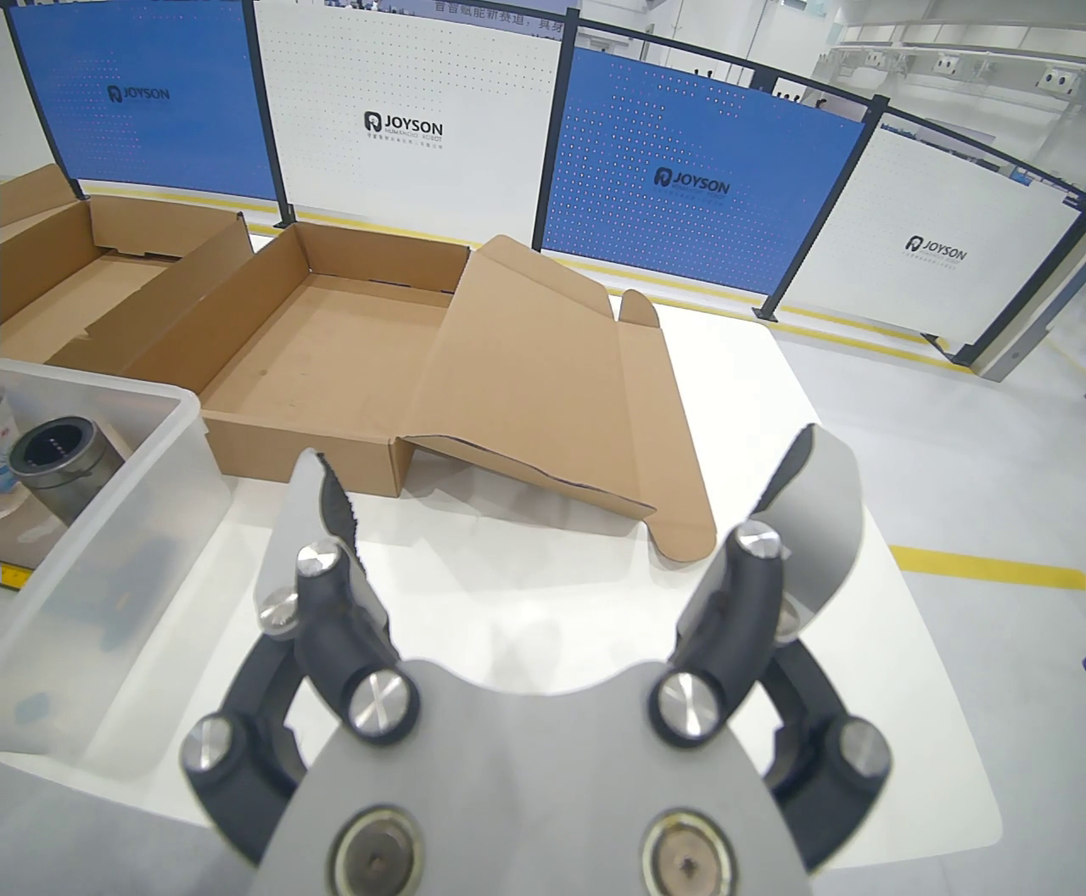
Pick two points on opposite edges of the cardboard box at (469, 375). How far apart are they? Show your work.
True size ≈ 47.7 cm
Opposite edges: (177, 319), (684, 416)
Apparent size = √((684 - 177)² + (416 - 319)²) = 516 px
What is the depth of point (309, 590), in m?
0.076
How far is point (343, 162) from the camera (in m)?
2.113
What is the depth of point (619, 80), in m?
1.770
